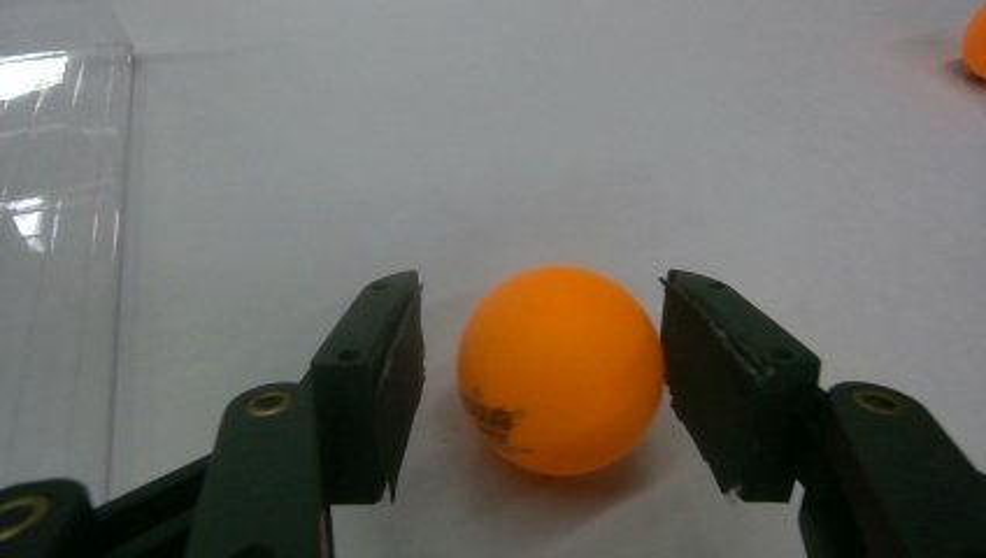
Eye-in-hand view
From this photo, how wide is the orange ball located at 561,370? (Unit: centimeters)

3.5 centimeters

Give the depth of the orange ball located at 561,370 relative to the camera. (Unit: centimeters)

7.9 centimeters

